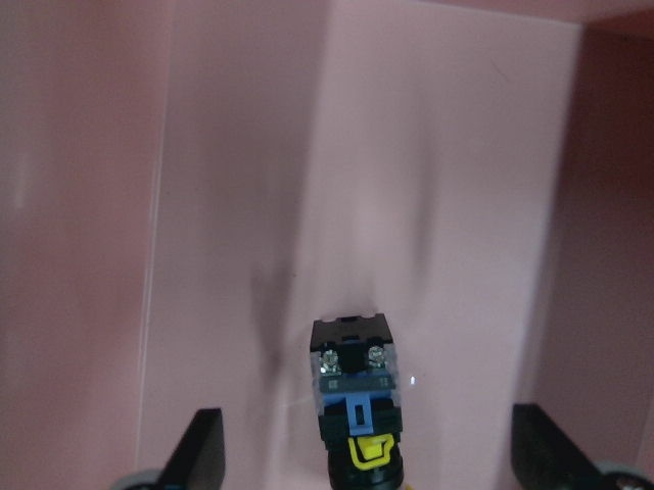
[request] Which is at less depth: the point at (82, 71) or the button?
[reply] point at (82, 71)
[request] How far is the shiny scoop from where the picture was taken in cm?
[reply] no shiny scoop in this image
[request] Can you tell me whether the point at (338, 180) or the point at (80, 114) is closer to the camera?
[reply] point at (80, 114)
